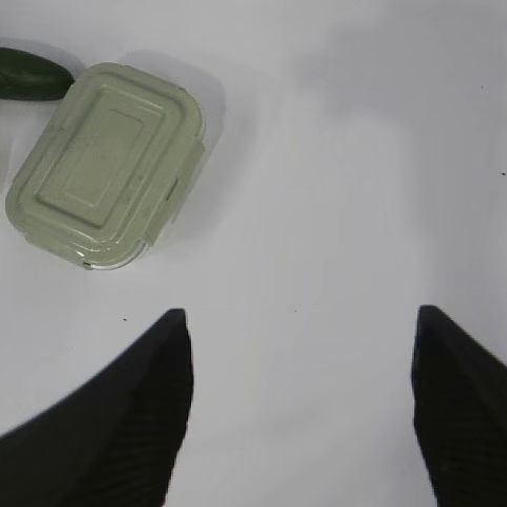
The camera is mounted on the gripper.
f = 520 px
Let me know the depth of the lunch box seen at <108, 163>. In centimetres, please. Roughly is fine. 36
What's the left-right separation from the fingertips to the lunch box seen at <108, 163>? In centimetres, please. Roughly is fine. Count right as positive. -13
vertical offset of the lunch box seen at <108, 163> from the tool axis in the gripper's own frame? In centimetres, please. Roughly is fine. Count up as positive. -3
